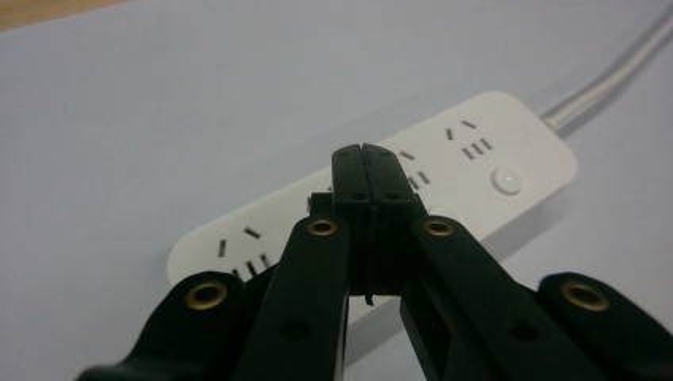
> Would you say the spot at (369,367) or the spot at (649,67) is farther from the camera?
the spot at (649,67)
> distance from camera to the spot at (478,83)? Use inches.
Maybe 9.9in.
> How far into the scene is the spot at (159,256), counting from the camera? Use inches.
6.8in from the camera.
> Next, the distance between the spot at (478,83) and the spot at (369,367). Use inches.
Straight line: 8.1in.
> Say how far the spot at (649,67) is from the spot at (462,197). Use inches.
My estimate is 9.3in.
